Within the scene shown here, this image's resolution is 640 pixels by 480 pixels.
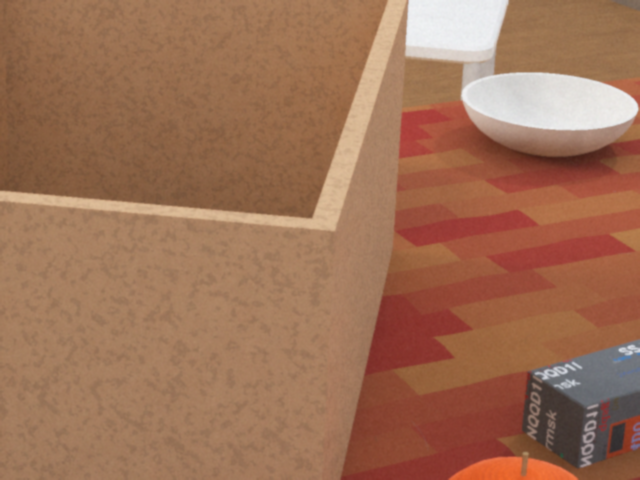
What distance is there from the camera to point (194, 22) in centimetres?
107.0

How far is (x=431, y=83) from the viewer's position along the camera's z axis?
4.10 meters

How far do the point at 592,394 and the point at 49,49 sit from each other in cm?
41.9

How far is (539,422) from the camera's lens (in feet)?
2.95

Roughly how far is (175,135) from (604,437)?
360mm

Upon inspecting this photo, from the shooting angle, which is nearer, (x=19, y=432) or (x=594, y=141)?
(x=19, y=432)

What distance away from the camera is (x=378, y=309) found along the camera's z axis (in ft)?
3.40

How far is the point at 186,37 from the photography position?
1.07 m

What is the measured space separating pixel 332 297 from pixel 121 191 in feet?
1.38

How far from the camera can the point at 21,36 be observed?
3.568 ft

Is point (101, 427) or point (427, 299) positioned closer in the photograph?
point (101, 427)

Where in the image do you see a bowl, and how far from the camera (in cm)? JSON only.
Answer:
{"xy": [548, 110], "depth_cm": 136.2}

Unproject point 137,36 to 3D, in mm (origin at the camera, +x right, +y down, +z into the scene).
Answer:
(-113, -125, 1078)

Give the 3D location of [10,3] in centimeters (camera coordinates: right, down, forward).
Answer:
(-19.1, -14.6, 108.0)

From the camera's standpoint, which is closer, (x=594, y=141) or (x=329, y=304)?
(x=329, y=304)

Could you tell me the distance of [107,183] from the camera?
111.9 centimetres

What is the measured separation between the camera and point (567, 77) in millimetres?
1365

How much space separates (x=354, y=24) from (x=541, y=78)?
0.35 meters
